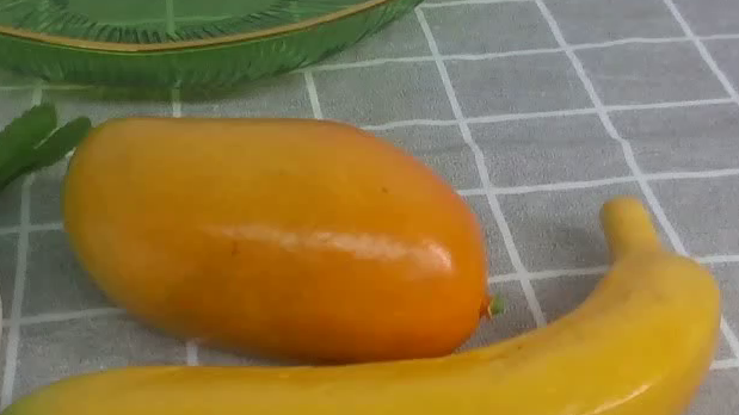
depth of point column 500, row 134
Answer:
Roughly 37.1 cm from the viewpoint.
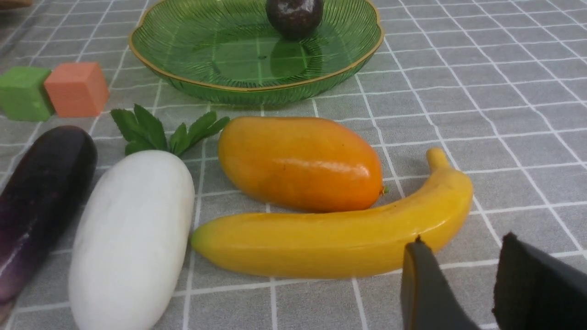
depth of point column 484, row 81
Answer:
Roughly 41.0 cm from the viewpoint.
